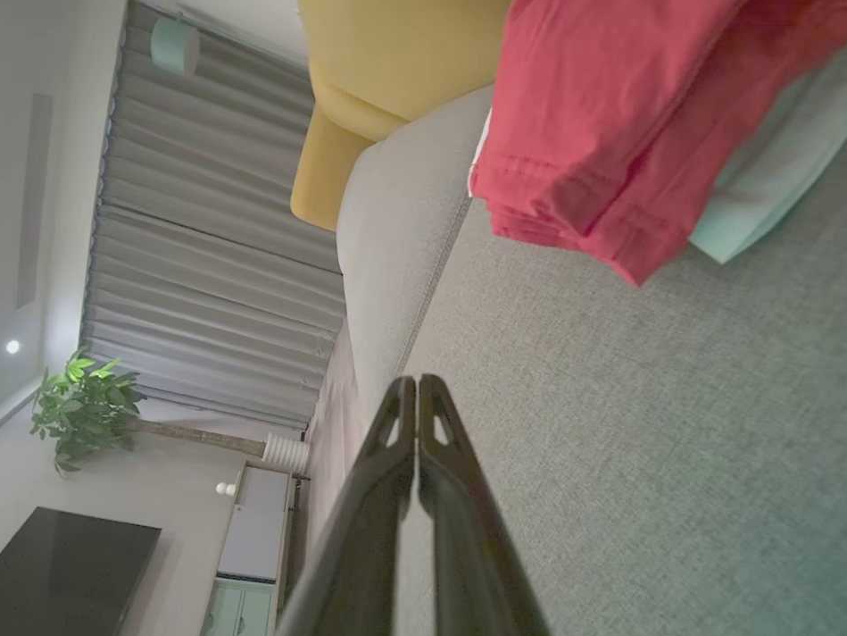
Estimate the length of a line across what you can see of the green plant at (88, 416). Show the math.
Physical size ≈ 65.7 cm
Edge pixels: (67, 362), (101, 448)
Size in the image = sqrt((101 - 67)^2 + (448 - 362)^2) = 92 px
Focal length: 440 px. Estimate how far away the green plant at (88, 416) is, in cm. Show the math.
Distance = focal length * physical size / size in the image = 440 * 65.7 / 92 = 314.2 cm
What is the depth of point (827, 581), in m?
0.099
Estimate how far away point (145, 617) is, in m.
2.269
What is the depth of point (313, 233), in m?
3.557
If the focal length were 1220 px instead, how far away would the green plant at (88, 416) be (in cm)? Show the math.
Distance = focal length * physical size / size in the image = 1220 * 65.7 / 92 = 871.2 cm
